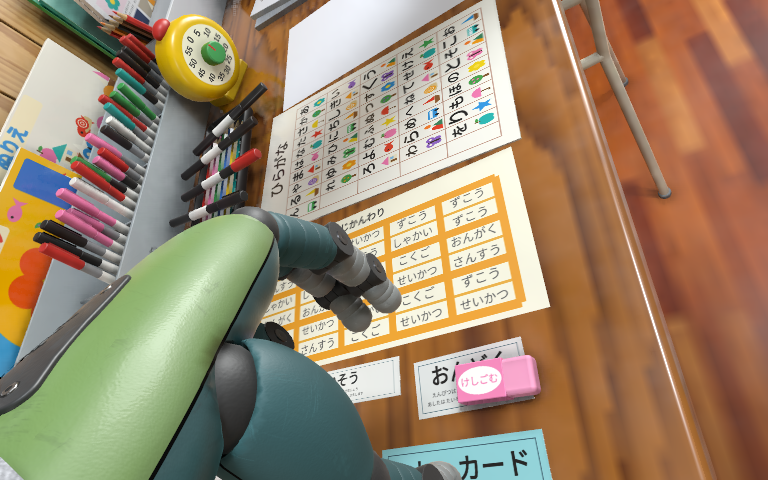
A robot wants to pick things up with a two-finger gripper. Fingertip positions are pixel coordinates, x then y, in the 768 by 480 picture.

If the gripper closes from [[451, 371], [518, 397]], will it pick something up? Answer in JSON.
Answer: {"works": false, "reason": "finger_hits_object"}

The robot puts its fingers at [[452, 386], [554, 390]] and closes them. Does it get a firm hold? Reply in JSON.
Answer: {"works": true}

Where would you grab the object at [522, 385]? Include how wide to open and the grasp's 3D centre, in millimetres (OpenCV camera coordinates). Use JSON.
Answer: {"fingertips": [[495, 344], [505, 421]], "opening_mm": 44, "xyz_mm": [68, 83, 276]}

